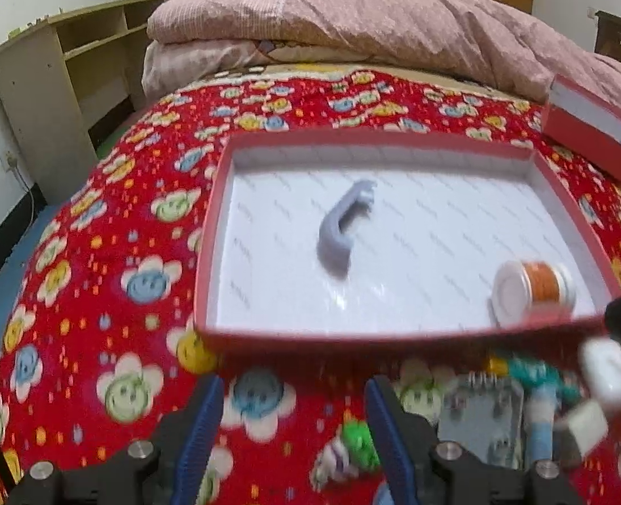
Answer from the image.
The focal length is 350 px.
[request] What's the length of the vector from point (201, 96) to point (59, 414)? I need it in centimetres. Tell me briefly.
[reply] Roughly 47.8cm.
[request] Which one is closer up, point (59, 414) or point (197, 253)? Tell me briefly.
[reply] Point (59, 414), I think.
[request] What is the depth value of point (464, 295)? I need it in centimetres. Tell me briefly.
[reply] I'd say 20.4cm.
